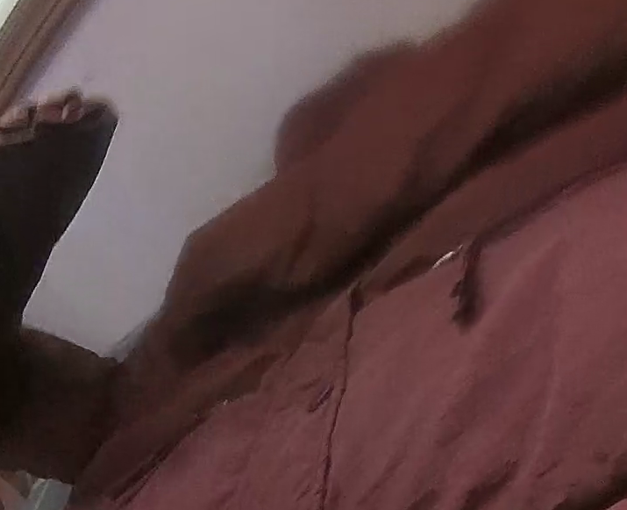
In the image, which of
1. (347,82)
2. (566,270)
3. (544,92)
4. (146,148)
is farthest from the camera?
(146,148)

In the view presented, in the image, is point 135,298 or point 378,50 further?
point 135,298

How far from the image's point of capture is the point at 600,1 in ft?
0.92

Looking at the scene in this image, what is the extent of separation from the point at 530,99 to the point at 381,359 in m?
0.15

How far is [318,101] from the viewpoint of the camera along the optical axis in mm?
597

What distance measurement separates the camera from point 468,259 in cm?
23.6

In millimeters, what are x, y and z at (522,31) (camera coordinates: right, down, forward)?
(110, -121, 314)

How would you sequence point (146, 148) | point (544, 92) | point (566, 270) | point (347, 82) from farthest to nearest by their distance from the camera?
point (146, 148) > point (347, 82) > point (544, 92) > point (566, 270)

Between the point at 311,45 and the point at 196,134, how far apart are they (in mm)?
168

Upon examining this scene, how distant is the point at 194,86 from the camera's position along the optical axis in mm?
677

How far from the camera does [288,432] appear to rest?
223mm

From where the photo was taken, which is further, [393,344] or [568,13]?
[568,13]

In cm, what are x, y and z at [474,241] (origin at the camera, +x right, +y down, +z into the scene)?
(6.4, -0.7, 25.1)

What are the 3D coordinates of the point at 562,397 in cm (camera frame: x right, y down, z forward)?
(6.0, 3.2, 14.3)

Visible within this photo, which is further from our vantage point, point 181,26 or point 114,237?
point 114,237

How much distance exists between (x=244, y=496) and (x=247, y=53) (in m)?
0.53

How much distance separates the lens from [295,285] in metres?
0.37

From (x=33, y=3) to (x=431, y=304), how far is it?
24.35 inches

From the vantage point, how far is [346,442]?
19.1 centimetres

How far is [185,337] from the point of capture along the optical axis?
0.44 metres

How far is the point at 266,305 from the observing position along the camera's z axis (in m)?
0.39

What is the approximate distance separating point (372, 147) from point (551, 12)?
0.435 feet

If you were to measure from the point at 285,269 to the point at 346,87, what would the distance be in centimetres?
26.3
